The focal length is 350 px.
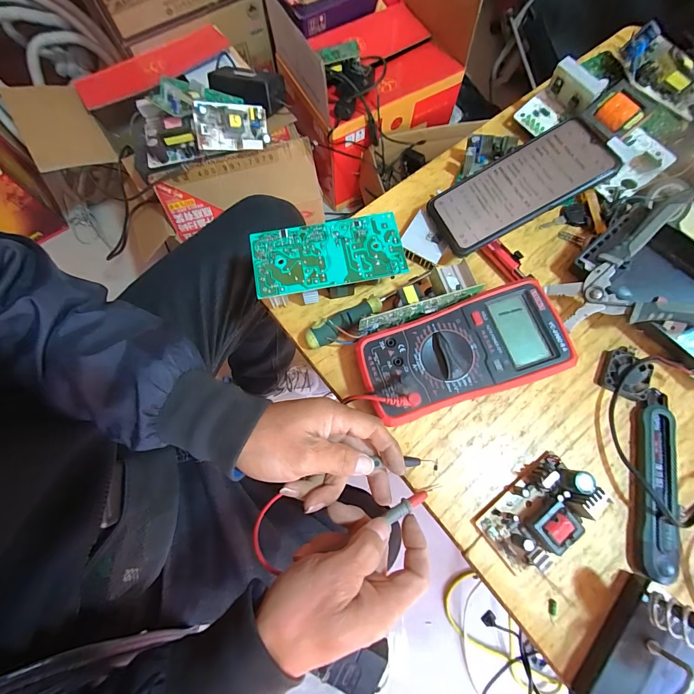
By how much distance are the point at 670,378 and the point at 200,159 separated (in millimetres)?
758

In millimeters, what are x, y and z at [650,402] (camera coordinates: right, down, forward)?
(288, 52, 327)

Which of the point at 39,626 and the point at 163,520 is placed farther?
the point at 163,520

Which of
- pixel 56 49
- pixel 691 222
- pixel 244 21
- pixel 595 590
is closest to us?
pixel 595 590

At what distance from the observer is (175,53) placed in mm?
829

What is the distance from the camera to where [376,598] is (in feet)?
0.80

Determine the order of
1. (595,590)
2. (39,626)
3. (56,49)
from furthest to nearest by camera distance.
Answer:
(56,49)
(595,590)
(39,626)

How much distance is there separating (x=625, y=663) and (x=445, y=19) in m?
1.17

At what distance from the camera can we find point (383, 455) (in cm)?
29.9

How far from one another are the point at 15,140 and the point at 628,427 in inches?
59.20

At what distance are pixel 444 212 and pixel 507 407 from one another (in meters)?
0.21

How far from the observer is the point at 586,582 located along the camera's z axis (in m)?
0.29

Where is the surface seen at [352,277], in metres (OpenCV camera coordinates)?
(0.005, -0.067, 0.332)

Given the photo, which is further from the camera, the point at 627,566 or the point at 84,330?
the point at 627,566

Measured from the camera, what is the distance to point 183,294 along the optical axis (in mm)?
435

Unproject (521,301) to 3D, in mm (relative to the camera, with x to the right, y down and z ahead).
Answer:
(160, -42, 317)

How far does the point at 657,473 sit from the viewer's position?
0.31 metres

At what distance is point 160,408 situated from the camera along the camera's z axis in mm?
262

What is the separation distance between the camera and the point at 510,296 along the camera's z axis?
0.32m

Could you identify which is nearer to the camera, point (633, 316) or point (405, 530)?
point (405, 530)

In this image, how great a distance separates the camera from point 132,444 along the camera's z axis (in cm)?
26.6

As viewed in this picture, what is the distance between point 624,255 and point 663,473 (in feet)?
0.67

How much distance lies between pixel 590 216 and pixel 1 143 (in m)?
1.37
